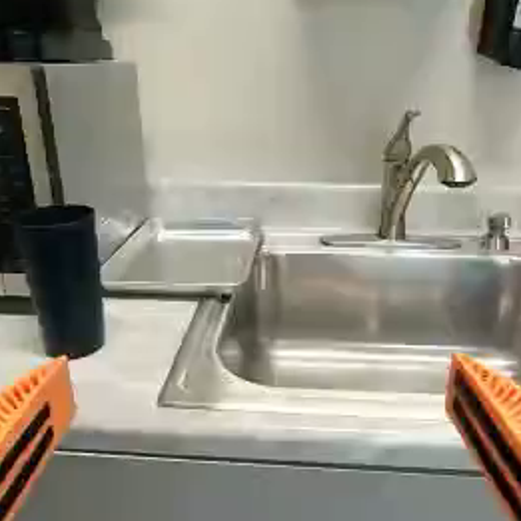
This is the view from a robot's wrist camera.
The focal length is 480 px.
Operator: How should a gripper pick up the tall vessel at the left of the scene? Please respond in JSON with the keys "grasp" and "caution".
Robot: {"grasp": "Close the jaws around the sides of the vessel near its middle and lift it straight up.", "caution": "Keep it upright in case it contains liquid, and avoid squeezing it too hard."}
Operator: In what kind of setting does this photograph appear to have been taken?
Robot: It appears to have been taken at a kitchen or break-room counter.
Operator: How long is the dark cup at (60, 286) please?
Robot: 183 mm
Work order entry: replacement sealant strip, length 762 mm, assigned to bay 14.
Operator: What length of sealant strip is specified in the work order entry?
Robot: The specified length of the sealant strip is 762 mm.
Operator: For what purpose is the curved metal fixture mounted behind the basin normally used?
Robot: It is normally used to dispense water into the basin for washing and rinsing.
